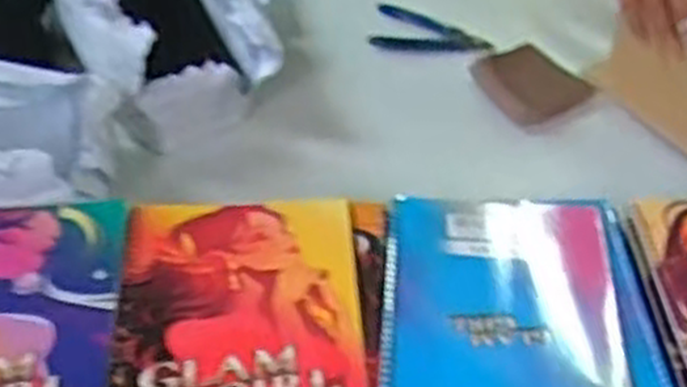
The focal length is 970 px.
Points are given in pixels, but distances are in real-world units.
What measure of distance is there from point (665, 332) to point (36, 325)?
0.39 meters

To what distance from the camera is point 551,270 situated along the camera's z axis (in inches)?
24.85

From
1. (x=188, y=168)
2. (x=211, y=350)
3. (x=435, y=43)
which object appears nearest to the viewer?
(x=211, y=350)

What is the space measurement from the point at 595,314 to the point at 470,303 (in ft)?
0.26

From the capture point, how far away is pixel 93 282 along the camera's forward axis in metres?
0.62

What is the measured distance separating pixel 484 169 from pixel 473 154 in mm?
21

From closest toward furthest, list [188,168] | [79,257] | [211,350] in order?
[211,350]
[79,257]
[188,168]

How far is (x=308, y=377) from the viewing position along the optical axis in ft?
1.86

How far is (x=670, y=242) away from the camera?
2.137 ft

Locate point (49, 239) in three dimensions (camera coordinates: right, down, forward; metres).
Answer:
(-0.196, 0.031, 0.655)

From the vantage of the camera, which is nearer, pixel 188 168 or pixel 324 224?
pixel 324 224

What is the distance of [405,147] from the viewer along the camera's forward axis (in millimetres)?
839

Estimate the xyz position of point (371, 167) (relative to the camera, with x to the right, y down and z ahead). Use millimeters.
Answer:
(24, -22, 823)

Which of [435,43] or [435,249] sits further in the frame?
[435,43]

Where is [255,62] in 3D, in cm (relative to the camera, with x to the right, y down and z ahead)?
(-7.5, -11.1, 83.6)

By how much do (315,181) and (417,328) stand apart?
0.24m

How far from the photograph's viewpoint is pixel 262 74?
826 millimetres

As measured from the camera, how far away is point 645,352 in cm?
58.6

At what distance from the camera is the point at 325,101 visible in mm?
884

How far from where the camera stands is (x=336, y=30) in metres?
0.96

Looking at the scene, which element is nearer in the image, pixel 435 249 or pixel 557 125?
pixel 435 249

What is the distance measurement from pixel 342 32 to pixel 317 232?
1.163 ft

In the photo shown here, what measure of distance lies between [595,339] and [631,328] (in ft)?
0.09
